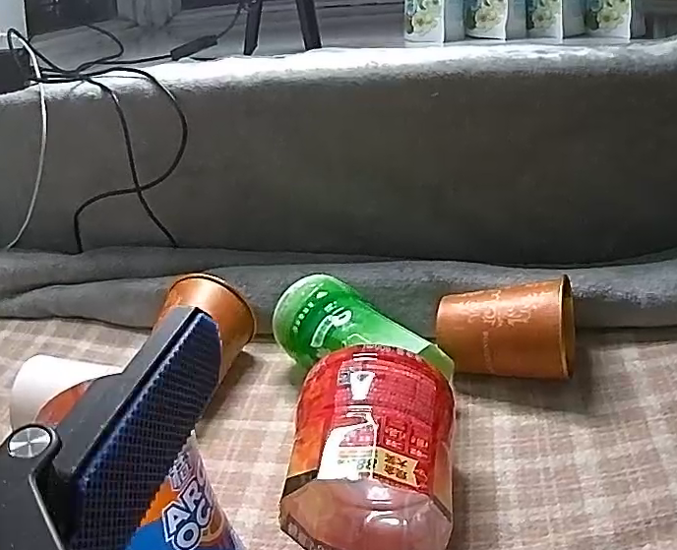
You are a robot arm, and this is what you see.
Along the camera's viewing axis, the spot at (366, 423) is 27.3 centimeters out.
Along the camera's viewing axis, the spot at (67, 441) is 8.4 centimeters out.
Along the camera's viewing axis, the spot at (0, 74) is 50.4 centimeters out.
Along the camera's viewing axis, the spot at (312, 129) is 45.2 centimeters out.
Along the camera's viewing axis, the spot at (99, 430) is 8.6 centimeters out.
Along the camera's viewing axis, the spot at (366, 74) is 42.9 centimeters out.
